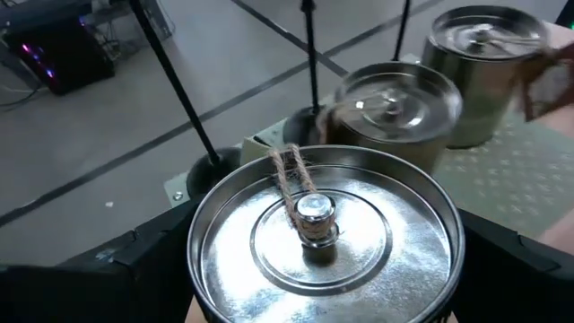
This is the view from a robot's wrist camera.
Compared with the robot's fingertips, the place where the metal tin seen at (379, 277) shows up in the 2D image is lower.
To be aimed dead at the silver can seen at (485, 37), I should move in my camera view up.
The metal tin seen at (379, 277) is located 3.7 centimetres from the end effector's fingertips.
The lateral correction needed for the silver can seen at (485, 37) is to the right.
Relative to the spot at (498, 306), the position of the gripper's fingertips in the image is higher.
